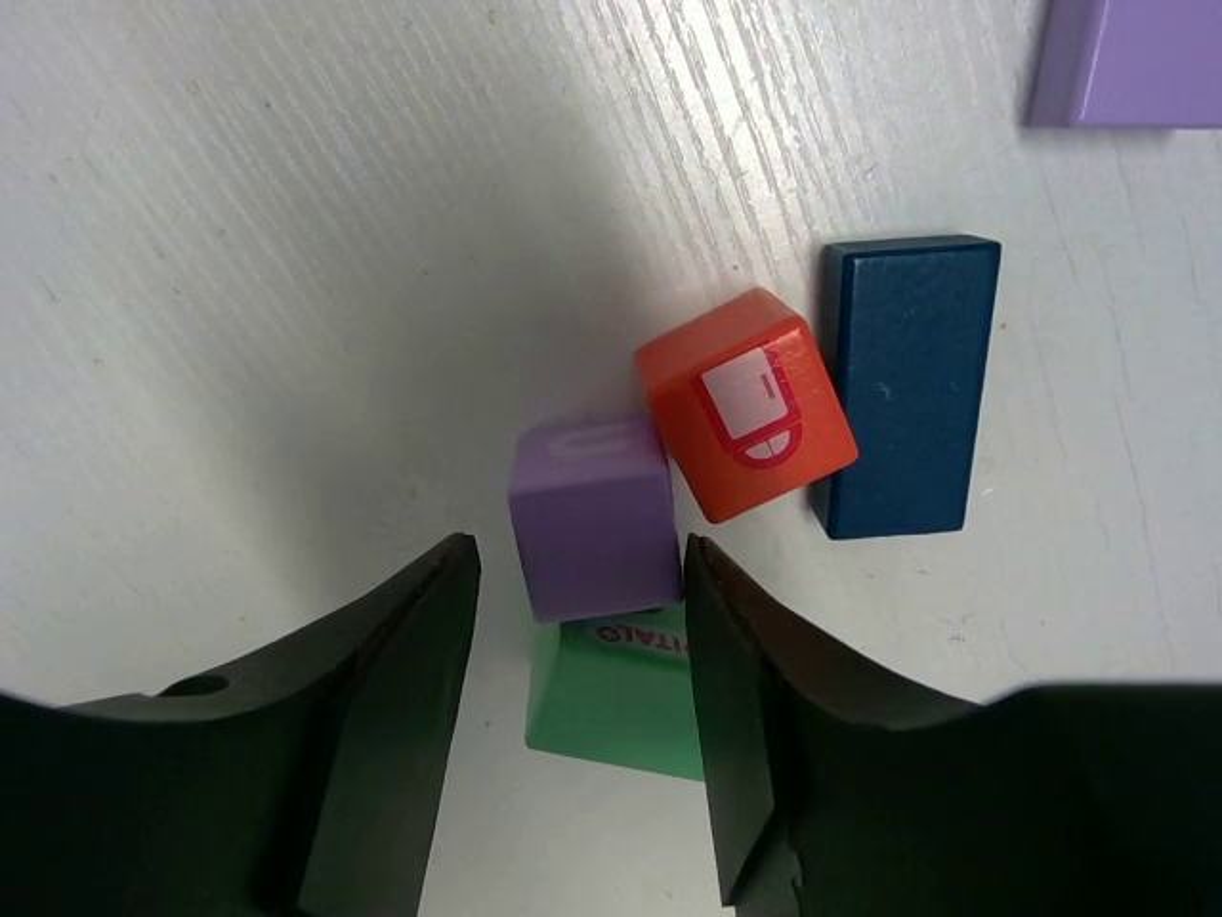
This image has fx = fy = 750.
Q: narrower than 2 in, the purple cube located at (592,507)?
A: Yes
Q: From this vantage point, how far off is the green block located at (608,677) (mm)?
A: 152 mm
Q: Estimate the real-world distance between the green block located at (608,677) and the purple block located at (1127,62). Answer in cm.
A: 14.3 cm
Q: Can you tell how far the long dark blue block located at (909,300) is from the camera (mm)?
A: 138 mm
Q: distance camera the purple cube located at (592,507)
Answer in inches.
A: 5.3 in
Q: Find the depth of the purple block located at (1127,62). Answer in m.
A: 0.123 m
